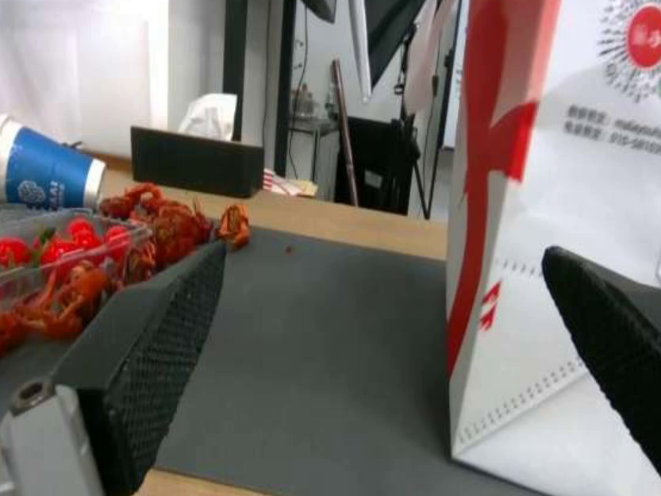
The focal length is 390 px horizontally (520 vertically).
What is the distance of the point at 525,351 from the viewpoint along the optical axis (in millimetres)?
206

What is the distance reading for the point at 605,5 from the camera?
0.560 ft

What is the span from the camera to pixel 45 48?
847 mm

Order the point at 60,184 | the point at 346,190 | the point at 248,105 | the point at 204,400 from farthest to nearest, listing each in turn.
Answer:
the point at 346,190, the point at 248,105, the point at 60,184, the point at 204,400

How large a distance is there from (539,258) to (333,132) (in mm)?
2522

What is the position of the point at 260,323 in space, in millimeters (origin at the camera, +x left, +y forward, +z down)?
(63, 354, 52)

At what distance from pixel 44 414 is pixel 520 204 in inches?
7.77

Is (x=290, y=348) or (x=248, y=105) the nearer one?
(x=290, y=348)

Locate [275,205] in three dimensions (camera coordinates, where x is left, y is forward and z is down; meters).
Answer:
(0.104, 0.744, -0.061)

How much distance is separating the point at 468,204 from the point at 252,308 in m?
0.216

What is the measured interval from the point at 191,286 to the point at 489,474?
204 mm

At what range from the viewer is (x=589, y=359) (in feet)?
0.318

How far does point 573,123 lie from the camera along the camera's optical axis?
0.182 m

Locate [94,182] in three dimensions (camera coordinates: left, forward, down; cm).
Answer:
(32.3, 54.0, -6.7)

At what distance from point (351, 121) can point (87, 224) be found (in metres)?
2.657

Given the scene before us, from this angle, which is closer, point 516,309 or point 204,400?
point 516,309

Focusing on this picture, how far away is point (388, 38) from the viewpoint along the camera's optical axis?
1303 millimetres

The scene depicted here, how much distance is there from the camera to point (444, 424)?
0.262 meters

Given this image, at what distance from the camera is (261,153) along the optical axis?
796mm

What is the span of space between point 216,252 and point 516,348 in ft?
0.554

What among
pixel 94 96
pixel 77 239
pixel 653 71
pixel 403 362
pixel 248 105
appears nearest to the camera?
pixel 653 71

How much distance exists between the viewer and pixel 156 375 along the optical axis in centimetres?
8.3
